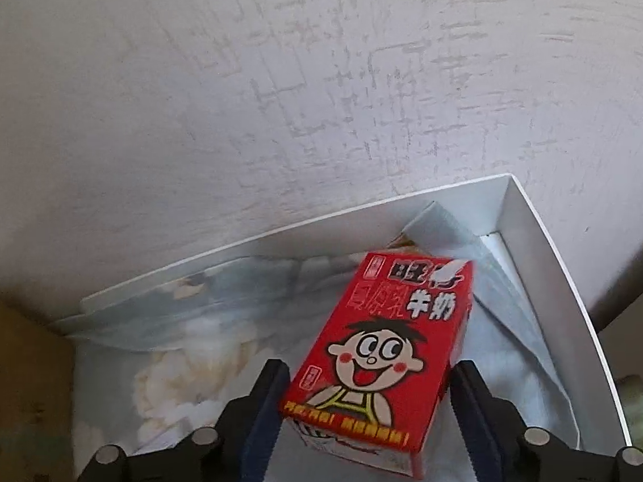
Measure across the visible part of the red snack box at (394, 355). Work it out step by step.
Actual size ≈ 4.3 cm
Edges: (320, 333), (448, 372)
Size in pixels = √((448 - 320)² + (372 - 333)²) = 134 px
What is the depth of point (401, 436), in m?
0.086
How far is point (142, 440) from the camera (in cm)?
13.5
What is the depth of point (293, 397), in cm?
9.8
